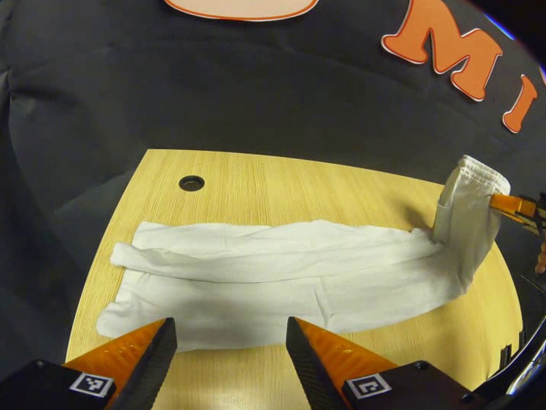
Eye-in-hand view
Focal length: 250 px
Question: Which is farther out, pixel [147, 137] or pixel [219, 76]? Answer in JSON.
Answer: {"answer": "pixel [147, 137]"}

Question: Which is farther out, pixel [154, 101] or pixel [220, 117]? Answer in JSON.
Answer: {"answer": "pixel [220, 117]"}

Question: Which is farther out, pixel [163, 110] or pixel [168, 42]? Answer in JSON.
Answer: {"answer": "pixel [163, 110]"}

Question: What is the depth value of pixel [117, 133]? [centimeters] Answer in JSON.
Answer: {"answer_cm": 42}

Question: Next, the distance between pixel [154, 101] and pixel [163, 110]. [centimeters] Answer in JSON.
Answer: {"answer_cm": 3}

